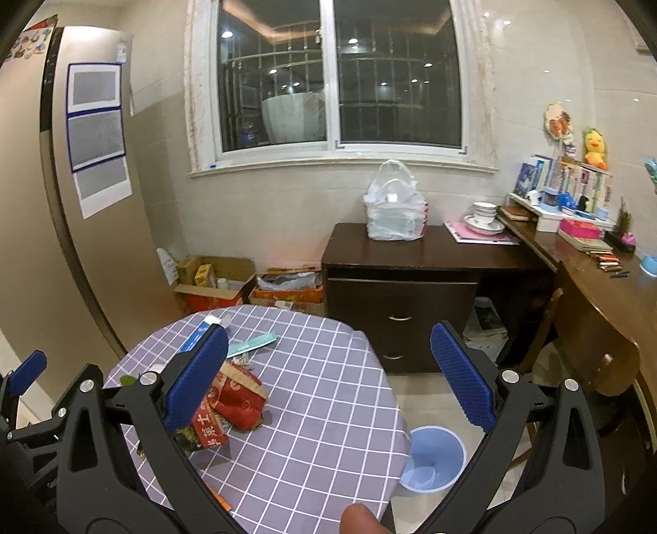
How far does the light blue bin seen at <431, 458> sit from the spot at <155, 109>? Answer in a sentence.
The spot at <155, 109> and the light blue bin seen at <431, 458> sit about 86.7 inches from each other.
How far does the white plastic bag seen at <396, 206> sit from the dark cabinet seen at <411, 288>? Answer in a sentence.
The dark cabinet seen at <411, 288> and the white plastic bag seen at <396, 206> sit about 12.3 inches from each other.
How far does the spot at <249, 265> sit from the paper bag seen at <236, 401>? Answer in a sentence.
The paper bag seen at <236, 401> and the spot at <249, 265> sit about 46.7 inches from each other.
